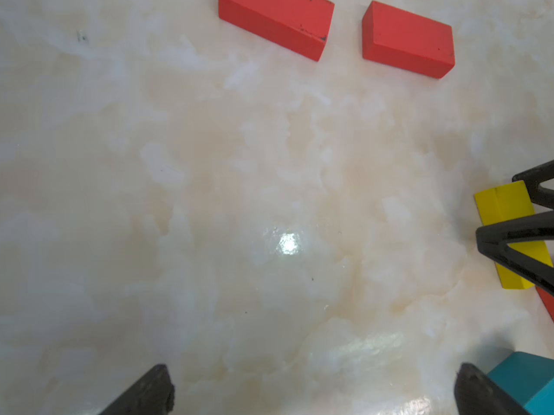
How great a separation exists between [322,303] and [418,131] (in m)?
0.119

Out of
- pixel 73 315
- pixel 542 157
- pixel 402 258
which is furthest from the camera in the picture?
pixel 542 157

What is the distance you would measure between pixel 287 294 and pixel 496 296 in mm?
133

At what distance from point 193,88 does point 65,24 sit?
0.202 feet

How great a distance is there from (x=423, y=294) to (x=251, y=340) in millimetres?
98

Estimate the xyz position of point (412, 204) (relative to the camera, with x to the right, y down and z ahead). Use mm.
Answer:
(82, -1, 167)

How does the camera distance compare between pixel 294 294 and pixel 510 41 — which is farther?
pixel 510 41

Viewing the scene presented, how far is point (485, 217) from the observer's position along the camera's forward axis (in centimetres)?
16.7

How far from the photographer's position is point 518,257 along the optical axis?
0.433 ft

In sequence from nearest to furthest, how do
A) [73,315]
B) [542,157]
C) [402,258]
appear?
1. [73,315]
2. [402,258]
3. [542,157]

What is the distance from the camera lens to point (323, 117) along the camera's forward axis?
167 mm

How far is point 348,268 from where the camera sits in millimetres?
152

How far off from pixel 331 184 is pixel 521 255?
4.07 inches

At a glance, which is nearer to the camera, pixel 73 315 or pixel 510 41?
pixel 73 315

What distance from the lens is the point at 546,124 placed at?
203 millimetres

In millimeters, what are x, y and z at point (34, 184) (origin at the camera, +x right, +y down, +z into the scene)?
(-100, -9, 137)

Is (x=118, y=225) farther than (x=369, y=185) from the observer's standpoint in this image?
No

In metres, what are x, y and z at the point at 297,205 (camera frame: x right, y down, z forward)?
(0.012, -0.001, 0.154)

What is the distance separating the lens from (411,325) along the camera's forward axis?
0.495 ft

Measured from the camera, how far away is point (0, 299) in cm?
12.7

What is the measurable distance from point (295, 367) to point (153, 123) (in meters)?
0.130

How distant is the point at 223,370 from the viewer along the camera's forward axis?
0.132 metres

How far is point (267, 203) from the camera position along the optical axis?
152 millimetres
